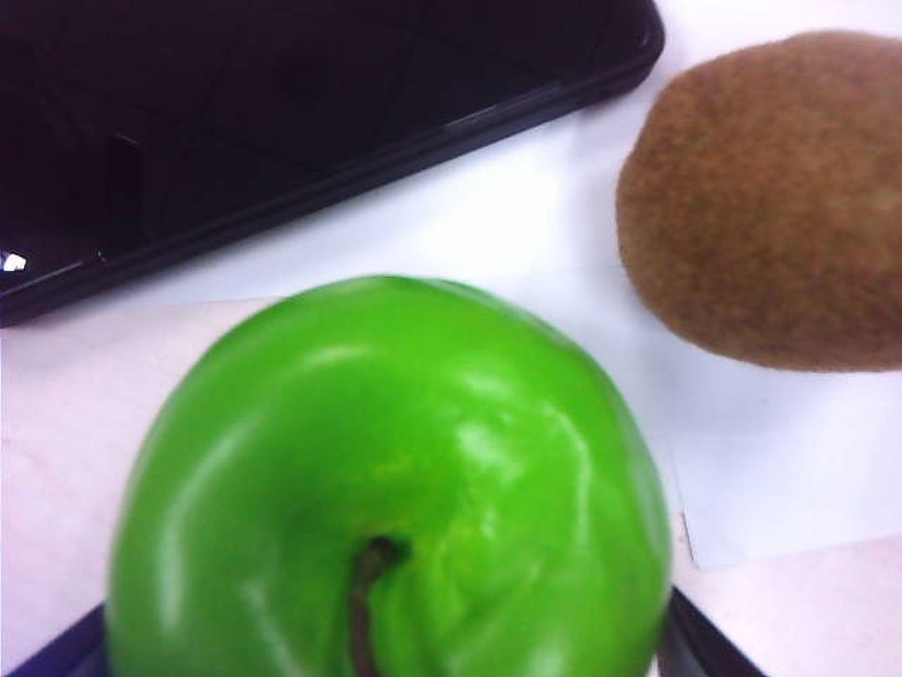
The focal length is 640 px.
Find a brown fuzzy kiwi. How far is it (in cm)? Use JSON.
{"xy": [758, 191], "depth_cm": 9.7}
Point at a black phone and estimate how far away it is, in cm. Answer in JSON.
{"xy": [174, 127], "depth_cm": 14.1}
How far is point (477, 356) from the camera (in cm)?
7.8
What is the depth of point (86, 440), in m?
0.146
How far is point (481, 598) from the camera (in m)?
0.069
